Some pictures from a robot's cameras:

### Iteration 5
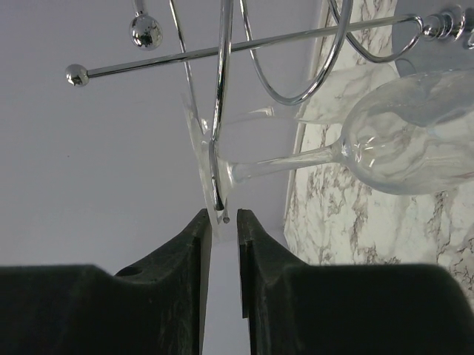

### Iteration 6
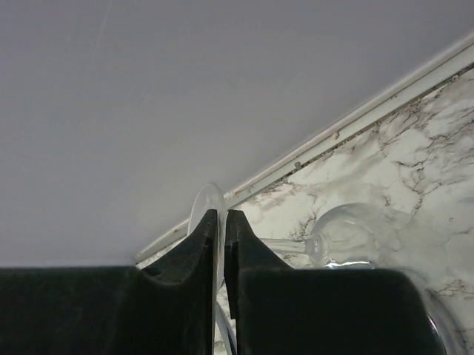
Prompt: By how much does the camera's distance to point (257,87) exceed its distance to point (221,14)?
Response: That's about 8.5 centimeters.

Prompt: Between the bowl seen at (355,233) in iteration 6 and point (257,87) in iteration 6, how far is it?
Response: Looks like 20.8 centimeters.

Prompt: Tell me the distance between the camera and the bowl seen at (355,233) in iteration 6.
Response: Somewhere near 35.0 centimeters.

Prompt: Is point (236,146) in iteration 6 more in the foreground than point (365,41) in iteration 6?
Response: No

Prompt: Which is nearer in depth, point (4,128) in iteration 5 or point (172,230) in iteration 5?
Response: Point (4,128) in iteration 5 is closest.

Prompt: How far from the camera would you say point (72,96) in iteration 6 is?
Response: 29.5 centimeters from the camera.

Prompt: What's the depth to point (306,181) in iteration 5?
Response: Estimated at 69.4 centimeters.

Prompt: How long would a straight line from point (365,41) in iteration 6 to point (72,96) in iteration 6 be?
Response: It's about 29.8 centimeters.

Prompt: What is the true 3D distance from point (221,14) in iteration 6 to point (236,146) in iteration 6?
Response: Roughly 21.6 centimeters.

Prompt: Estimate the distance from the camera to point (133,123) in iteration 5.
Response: Point (133,123) in iteration 5 sits about 55.7 centimeters away.

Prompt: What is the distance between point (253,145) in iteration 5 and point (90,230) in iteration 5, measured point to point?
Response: Around 49.9 centimeters, point to point.

